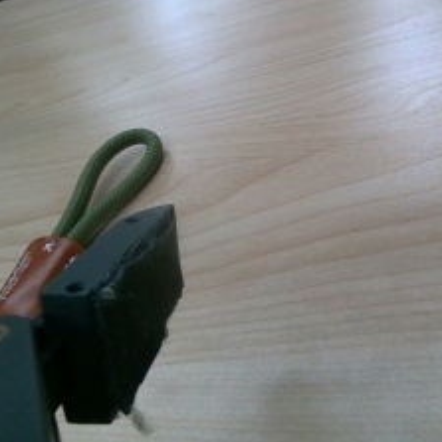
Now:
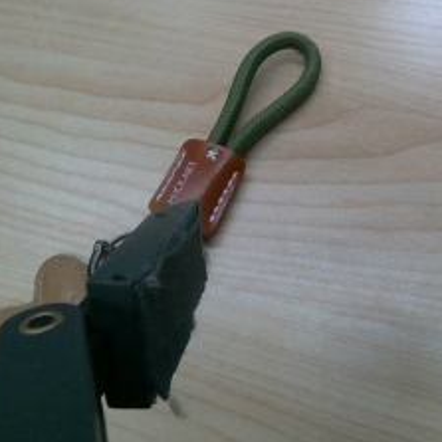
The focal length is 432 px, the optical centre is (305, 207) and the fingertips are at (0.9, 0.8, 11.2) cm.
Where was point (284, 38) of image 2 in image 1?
[126, 136]
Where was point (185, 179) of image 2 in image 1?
[20, 274]
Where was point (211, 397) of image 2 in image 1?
out of view
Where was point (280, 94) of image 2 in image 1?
[122, 180]
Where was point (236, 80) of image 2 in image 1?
[80, 179]
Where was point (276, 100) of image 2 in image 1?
[117, 186]
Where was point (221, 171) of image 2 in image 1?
[56, 259]
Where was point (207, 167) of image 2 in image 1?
[42, 259]
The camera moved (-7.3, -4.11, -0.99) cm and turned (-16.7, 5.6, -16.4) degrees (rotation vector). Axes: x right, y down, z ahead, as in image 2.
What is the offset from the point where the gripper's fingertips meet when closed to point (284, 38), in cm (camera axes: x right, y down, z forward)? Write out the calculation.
Same point in image 1: (126, 136)
Lens distortion: small
With the camera's turn undone = (126, 136) rotated by (16.7, -5.6, 16.4) degrees = (102, -75)
Disparity in x = 102 - 284 = -182 px
Pixels from centre = 102 - 305 = -203 px
Depth = (focal length * move right - pixels from centre * move ahead) / disparity = (432 * (-7.3) - (-203) * (-0.99)) / (-182) = (-3153.6 - 200.97) / (-182) = -3354.57 / (-182) = 18.4 cm
Right of the camera = (x - centre x) * depth / focal length = (284 - 305) * 18.4 / 432 = -0.9 cm
Down from the camera = (y - centre y) * depth / focal length = (38 - 207) * 18.4 / 432 = -7.2 cm
Offset = (right, down, depth) - fingertips = (-0.9, -7.2, 18.4) - (0.9, 0.8, 11.2) = (-1.8, -8.0, 7.2) cm
Between the fingers? no
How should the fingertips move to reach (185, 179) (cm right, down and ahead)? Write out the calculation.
Same point in image 1: (20, 274)
Lens distortion: small
With the camera's turn undone = (20, 274) rotated by (16.7, -5.6, 16.4) degrees = (-43, 50)
Disparity in x = -43 - 185 = -228 px
Pixels from centre = -43 - 305 = -348 px
Depth = (focal length * move right - pixels from centre * move ahead) / disparity = (432 * (-7.3) - (-348) * (-0.99)) / (-228) = (-3153.6 - 344.52) / (-228) = -3498.12 / (-228) = 15.3 cm
Right of the camera = (x - centre x) * depth / focal length = (185 - 305) * 15.3 / 432 = -4.2 cm
Down from the camera = (y - centre y) * depth / focal length = (179 - 207) * 15.3 / 432 = -1.0 cm
Offset = (right, down, depth) - fingertips = (-4.2, -1.0, 15.3) - (0.9, 0.8, 11.2) = (-5.1, -1.8, 4.1) cm
Between the fingers? no
